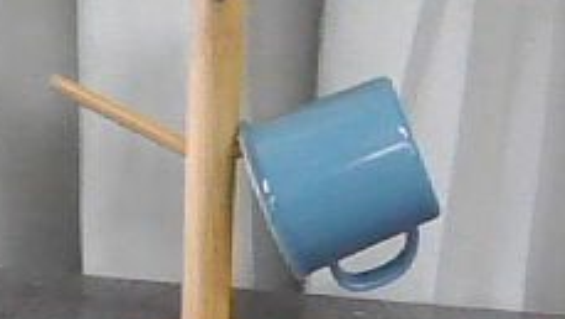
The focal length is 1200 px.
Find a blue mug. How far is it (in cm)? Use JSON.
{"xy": [339, 174], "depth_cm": 48.6}
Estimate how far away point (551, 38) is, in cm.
62.3
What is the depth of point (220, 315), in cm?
54.3
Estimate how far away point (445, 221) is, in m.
0.672
